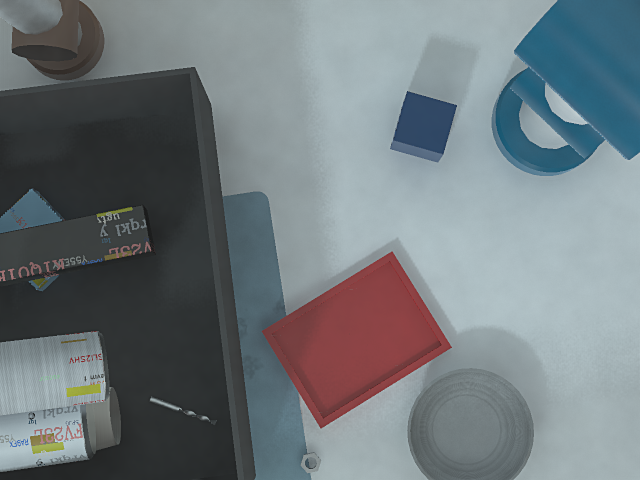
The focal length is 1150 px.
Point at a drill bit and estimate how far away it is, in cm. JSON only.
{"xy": [180, 409], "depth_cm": 121.1}
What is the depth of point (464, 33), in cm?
125.9
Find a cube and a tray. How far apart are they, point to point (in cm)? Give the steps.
Cube: at (423, 127), depth ~ 119.4 cm
Tray: at (356, 339), depth ~ 122.4 cm
Difference in the image plane ~ 23.2 cm
Depth difference = 122.4 - 119.4 = 3.0 cm
Distance = sqrt(difference in the image plane**2 + depth difference**2) = sqrt(23.2**2 + 3.0**2) = 23.4 cm
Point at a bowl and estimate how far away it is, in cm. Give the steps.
Position in the image: (470, 427)
Edges: (408, 424), (532, 424)
Size in pixels = 532 - 408 = 124 px
True size ~ 12.8 cm
Depth = focal length * true size / size in pixels = 1150 * 12.8 / 124 = 118.7 cm
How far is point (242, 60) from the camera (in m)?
1.255
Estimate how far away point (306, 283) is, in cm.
123.4
